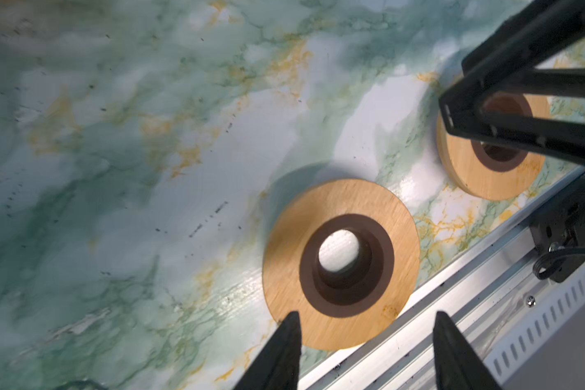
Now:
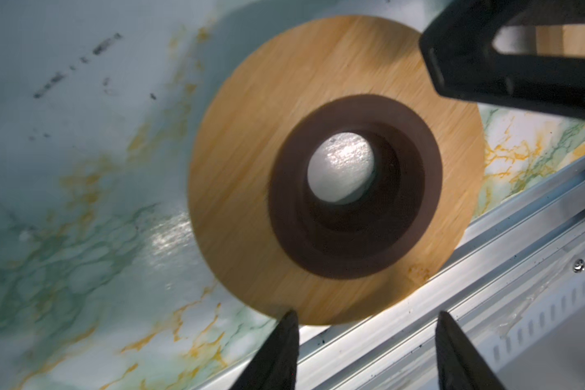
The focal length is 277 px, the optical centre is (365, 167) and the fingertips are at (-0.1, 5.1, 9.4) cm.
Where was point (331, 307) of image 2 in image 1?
[337, 337]
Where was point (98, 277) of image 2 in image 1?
[207, 330]
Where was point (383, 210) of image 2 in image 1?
[364, 273]
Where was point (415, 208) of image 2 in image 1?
[381, 270]
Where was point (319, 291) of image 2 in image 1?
[329, 326]
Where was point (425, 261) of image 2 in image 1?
[393, 303]
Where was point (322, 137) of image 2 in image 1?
[323, 239]
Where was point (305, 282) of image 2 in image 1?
[321, 321]
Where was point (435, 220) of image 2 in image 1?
[394, 276]
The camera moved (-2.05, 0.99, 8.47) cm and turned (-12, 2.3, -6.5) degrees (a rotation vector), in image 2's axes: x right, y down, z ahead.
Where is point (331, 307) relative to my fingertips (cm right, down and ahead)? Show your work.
Match in image 1: (337, 337)
Lens distortion: small, but non-square pixels can throw off triangulation
Depth by eye ≈ 9.8 cm
Right of the camera ≈ -1.2 cm
Down from the camera ≈ 4.7 cm
Offset = (right, down, depth) - fingertips = (-1.2, 4.7, 9.8) - (-0.1, 5.1, 9.4) = (-1.1, -0.4, 0.4) cm
Between the fingers? maybe
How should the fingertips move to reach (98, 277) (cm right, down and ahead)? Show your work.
Match in image 1: (207, 330)
Lens distortion: small
With the camera's turn undone = (207, 330) rotated by (12, -2.3, 6.5) degrees = (193, 245)
Shift in x = 193 - 98 = 95 px
Pixels from centre = 193 - 365 = -172 px
Depth = (focal length · move right - pixels from centre · move ahead) / shift = (277 · (-2.05) - (-172) · 8.47) / 95 = (-567.85 - (-1456.84)) / 95 = 888.99 / 95 = 9.4 cm
Right of the camera ≈ -9.1 cm
Down from the camera ≈ 3.5 cm
Offset = (right, down, depth) - fingertips = (-9.1, 3.5, 9.4) - (-0.1, 5.1, 9.4) = (-9.0, -1.6, 0.0) cm
Between the fingers? no
